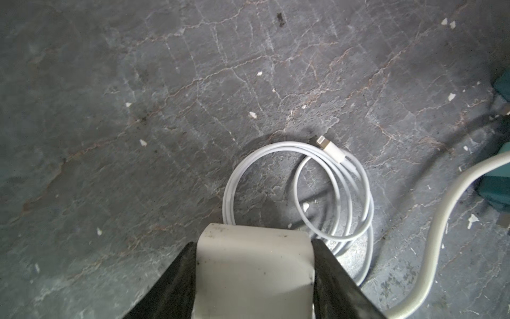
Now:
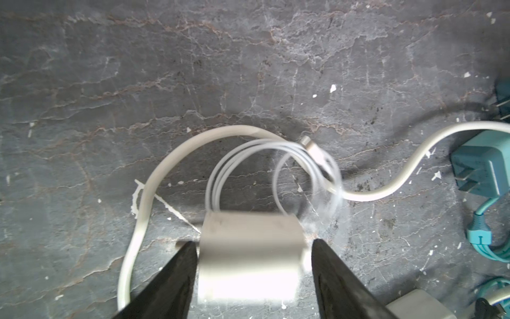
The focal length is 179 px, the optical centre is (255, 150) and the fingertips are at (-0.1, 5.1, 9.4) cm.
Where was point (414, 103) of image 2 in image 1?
[404, 163]
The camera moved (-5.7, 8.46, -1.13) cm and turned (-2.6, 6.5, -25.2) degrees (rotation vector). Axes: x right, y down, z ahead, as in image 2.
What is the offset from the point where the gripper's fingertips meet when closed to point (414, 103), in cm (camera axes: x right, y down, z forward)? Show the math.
Match in image 1: (404, 163)
Lens distortion: small
With the camera's turn undone = (404, 163) rotated by (2.6, -6.5, 25.2) degrees = (356, 207)
Shift in y = 207 - 103 = 104 px
Pixels from centre = 207 - 150 = 57 px
Depth = (focal length * move down - pixels from centre * move ahead) / shift = (179 * 8.46 - 57 * (-1.13)) / 104 = (1514.34 - (-64.41)) / 104 = 1578.75 / 104 = 15.2 cm
Right of the camera ≈ 13.6 cm
Down from the camera ≈ -3.7 cm
Offset = (right, down, depth) - fingertips = (13.6, -3.7, 15.2) - (-0.1, 5.1, 9.4) = (13.7, -8.8, 5.8) cm
Is that point where the fingertips would close? no
